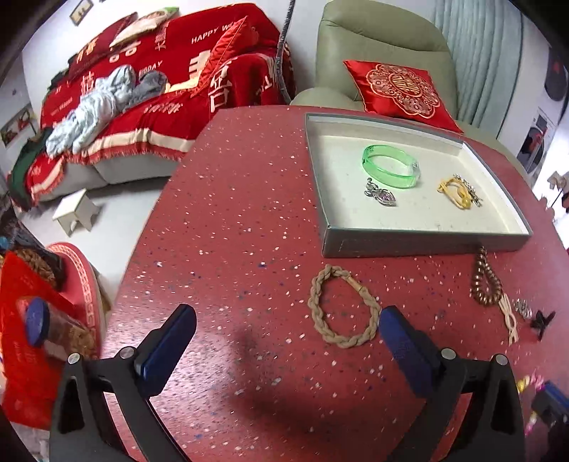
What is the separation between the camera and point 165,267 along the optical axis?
0.554ft

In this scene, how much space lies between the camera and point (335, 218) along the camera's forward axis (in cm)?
19.3

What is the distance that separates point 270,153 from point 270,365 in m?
0.236

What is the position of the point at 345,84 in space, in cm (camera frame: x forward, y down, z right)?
(76.2, -70.6, 25.9)

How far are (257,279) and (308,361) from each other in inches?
2.79

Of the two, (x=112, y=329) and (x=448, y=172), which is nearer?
(x=112, y=329)

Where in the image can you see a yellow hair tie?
[457,187]

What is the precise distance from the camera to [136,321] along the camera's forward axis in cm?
13.9

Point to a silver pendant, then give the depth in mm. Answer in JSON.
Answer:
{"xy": [380, 191], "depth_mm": 205}

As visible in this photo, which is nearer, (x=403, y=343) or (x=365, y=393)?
(x=403, y=343)

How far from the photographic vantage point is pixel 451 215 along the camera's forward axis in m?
0.195

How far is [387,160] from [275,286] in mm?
219

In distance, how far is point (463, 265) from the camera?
0.163m

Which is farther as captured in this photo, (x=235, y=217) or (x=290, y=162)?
(x=290, y=162)

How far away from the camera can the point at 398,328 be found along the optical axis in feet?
0.279

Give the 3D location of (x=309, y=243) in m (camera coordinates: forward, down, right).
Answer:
(0.180, 0.000, 0.019)

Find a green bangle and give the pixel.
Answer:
[391,165]

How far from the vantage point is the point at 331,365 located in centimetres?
12.4

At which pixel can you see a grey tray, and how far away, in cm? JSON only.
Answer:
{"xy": [423, 245], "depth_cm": 15.6}

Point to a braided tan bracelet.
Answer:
[341,306]

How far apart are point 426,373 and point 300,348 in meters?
0.087

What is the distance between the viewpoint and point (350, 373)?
120 millimetres
